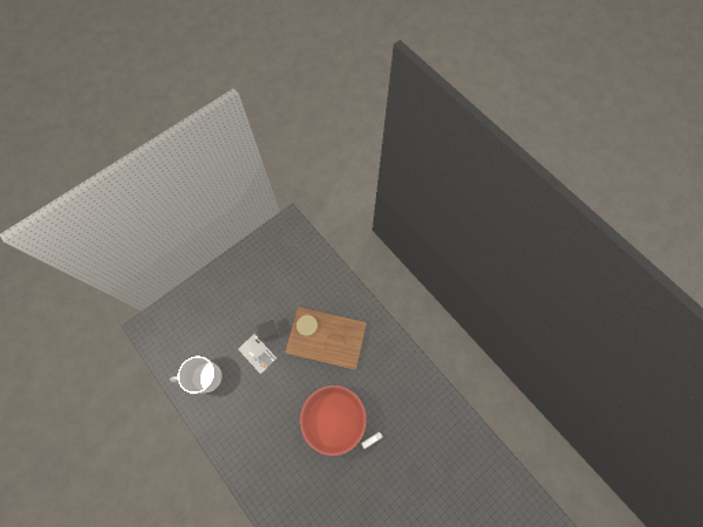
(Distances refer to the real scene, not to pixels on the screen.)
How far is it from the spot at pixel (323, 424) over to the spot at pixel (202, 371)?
0.319 meters.
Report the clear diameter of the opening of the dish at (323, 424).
0.145 meters.
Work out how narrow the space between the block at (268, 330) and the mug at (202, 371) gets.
0.120 meters.
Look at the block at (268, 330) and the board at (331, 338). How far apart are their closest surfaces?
0.025 meters.
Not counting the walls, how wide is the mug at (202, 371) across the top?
0.076 meters.
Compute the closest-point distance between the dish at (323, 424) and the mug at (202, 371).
0.210 meters.
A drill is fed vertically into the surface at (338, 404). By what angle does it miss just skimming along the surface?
90°.
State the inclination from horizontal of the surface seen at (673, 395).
90°.
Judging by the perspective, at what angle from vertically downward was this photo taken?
19°.
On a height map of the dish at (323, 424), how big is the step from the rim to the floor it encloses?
0.040 meters.
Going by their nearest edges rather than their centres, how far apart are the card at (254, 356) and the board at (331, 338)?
0.025 meters.
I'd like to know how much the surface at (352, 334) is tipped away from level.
1°.
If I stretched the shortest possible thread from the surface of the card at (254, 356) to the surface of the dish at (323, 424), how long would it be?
0.130 meters.
